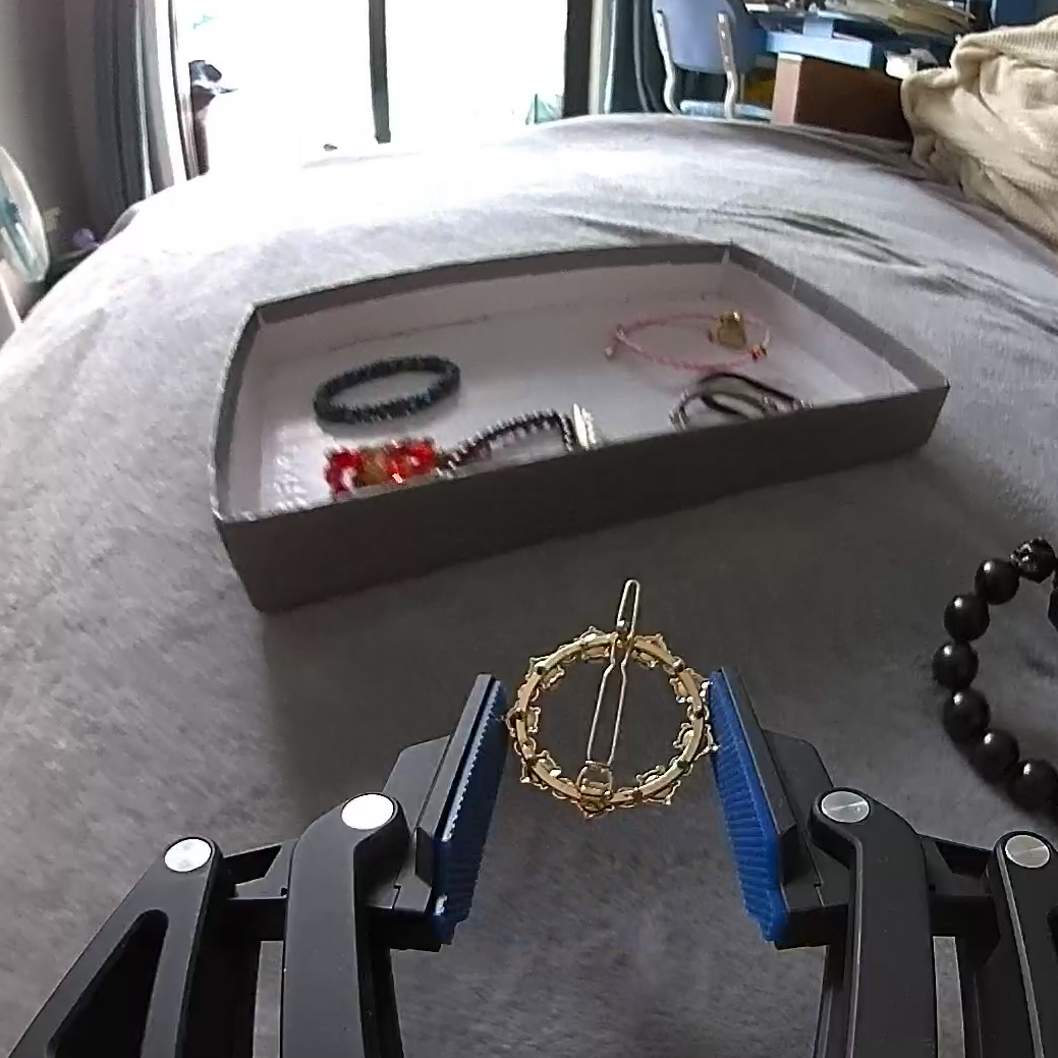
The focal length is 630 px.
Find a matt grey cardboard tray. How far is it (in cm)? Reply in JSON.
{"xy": [527, 326], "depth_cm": 33.0}
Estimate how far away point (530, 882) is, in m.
0.123
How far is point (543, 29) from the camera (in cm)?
192.4
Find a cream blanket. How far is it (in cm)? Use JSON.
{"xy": [1031, 119], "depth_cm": 70.3}
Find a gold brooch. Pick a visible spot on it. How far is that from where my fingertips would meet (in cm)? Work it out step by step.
Where the fingertips would meet: at (609, 701), depth ≈ 13.1 cm
Gold brooch: at (596, 795), depth ≈ 11.2 cm
Ahead = object depth - fingertip depth = 11.2 - 13.1 = -1.9 cm
Right of the fingertips ≈ -0.2 cm
Down from the fingertips ≈ 1.4 cm
Distance = √(ahead² + right² + down²) = √((-1.9)² + (-0.2)² + 1.4²) = 2.4 cm
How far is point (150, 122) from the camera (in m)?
1.425
